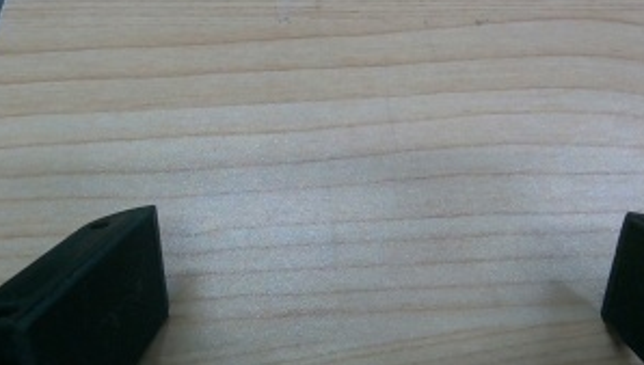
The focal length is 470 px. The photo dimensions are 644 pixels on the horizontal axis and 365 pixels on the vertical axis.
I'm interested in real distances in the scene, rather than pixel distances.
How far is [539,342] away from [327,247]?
0.05 meters

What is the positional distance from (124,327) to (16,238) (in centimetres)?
5.5

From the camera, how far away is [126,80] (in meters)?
0.13

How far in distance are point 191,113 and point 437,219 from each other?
0.223ft

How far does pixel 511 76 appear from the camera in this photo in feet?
0.41

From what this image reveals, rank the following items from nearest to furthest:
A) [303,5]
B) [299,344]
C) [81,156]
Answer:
[299,344]
[81,156]
[303,5]

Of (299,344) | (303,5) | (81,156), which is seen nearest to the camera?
(299,344)

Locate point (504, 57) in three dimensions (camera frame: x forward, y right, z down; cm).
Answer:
(12.8, 5.0, -3.4)

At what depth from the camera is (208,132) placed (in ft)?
0.40

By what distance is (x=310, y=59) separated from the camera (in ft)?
0.43

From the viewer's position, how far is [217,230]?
0.355 feet

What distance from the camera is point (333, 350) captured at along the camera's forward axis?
9.4 cm

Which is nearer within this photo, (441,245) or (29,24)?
(441,245)

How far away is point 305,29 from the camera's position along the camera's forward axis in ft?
0.45

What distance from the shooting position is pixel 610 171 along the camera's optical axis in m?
0.11

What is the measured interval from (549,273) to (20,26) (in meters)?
0.16

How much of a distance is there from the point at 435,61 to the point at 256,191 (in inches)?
2.38

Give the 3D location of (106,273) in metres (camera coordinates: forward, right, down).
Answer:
(0.070, -0.032, 0.013)

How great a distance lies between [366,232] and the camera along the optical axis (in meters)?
0.11

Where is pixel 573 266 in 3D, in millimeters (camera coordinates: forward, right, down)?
(100, 56, 19)

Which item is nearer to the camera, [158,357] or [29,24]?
[158,357]

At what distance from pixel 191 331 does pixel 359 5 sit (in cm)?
10.0
